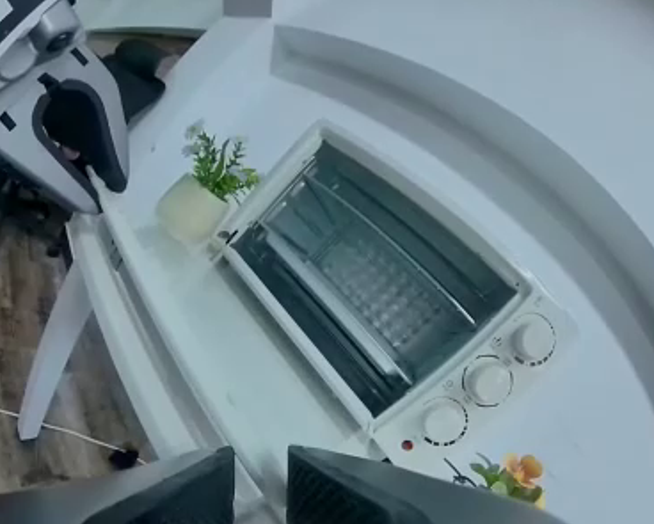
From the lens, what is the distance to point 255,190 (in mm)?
392

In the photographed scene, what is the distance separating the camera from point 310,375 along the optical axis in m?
0.30

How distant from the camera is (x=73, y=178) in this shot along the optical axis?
132mm

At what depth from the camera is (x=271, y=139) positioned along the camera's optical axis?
3.281 ft

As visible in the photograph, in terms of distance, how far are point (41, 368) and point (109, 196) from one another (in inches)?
19.74

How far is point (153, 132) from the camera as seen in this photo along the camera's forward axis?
3.186ft

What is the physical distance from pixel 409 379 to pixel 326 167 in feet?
1.06

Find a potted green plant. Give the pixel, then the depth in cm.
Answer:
[208, 171], 37.4 cm

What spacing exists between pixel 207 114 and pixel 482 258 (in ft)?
3.79

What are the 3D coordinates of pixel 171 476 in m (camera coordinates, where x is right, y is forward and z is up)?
(-0.046, 0.056, -0.065)

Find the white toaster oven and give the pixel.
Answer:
(382, 288)

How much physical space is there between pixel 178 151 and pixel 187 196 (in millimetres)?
858

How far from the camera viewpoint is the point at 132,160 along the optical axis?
3.186 feet

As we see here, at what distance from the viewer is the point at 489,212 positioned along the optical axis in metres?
0.73

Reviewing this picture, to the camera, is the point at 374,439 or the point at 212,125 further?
the point at 212,125

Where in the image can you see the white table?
[203,349]

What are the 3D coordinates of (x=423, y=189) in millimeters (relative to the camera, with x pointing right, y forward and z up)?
(113, 320, 86)

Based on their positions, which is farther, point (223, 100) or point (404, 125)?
point (223, 100)

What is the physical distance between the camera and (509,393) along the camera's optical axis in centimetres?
23.6

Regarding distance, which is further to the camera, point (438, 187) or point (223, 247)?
point (438, 187)
